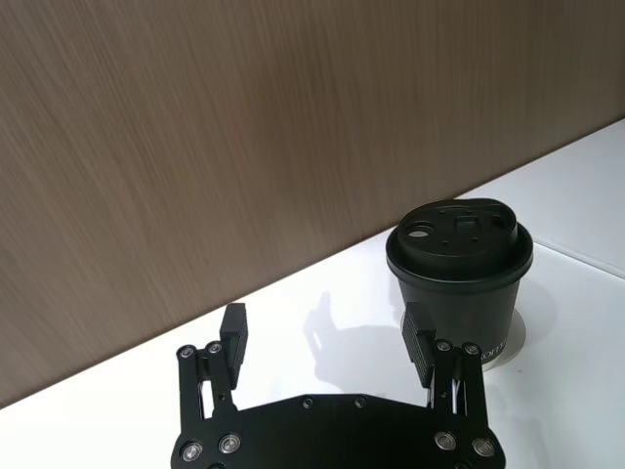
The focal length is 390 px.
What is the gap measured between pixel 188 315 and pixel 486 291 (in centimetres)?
28.5

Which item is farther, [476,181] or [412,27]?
[476,181]

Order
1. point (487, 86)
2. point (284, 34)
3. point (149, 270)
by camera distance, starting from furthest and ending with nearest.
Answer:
1. point (487, 86)
2. point (149, 270)
3. point (284, 34)

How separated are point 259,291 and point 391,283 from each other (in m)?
0.138

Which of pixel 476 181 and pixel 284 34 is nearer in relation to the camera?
pixel 284 34

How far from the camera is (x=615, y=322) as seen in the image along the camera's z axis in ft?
0.886

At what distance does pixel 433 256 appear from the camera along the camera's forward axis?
0.217 metres

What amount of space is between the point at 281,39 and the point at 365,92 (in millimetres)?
100

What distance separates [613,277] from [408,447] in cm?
30.2

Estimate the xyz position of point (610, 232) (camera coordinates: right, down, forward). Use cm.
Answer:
(28.2, -0.4, 35.9)

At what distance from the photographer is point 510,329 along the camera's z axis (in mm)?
281

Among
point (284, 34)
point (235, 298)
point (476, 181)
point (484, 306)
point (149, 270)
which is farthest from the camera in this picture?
point (476, 181)

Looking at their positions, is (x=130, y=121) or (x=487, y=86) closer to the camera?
(x=130, y=121)

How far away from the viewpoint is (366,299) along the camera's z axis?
35.3 cm

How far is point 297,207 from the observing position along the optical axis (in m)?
0.398

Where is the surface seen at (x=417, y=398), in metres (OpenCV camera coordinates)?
(0.069, 0.106, 0.250)

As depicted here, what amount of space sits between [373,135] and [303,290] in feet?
0.586

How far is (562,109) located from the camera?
0.530 meters

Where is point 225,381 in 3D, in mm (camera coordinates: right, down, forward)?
(-33, 55, 145)

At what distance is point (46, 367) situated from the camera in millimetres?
341

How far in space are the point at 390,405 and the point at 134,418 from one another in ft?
0.792

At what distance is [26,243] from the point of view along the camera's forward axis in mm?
300

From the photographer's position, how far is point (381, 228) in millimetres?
463
